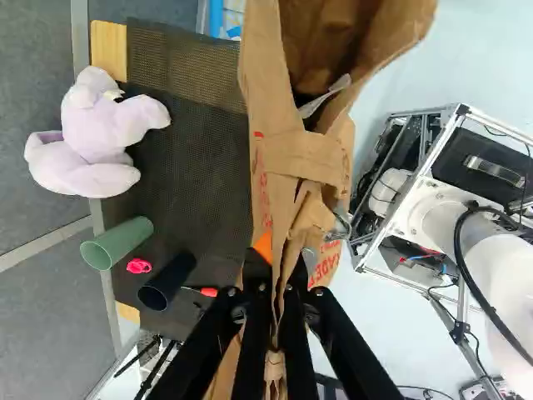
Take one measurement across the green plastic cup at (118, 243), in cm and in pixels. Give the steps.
Actual span ≈ 8.1 cm
Edges: (111, 228), (124, 255)
Span in pixels = √((124 − 111)² + (255 − 228)²) = 30 px
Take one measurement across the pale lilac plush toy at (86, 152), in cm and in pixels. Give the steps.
Actual span ≈ 25.0 cm
Edges: (64, 193), (121, 92)
Span in pixels = √((121 − 64)² + (193 − 92)²) = 116 px
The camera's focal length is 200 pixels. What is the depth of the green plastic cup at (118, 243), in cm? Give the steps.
Depth = focal length × actual span / span in pixels = 200 × 8.1 / 30 = 54.0 cm
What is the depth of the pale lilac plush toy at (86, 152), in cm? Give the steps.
Depth = focal length × actual span / span in pixels = 200 × 25.0 / 116 = 43.1 cm
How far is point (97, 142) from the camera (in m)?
0.42
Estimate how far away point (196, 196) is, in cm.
56.6
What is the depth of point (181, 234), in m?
0.63
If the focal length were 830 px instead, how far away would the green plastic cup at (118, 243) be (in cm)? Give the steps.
Depth = focal length × actual span / span in pixels = 830 × 8.1 / 30 = 224.1 cm
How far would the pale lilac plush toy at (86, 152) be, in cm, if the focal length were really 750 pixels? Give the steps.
Depth = focal length × actual span / span in pixels = 750 × 25.0 / 116 = 161.6 cm
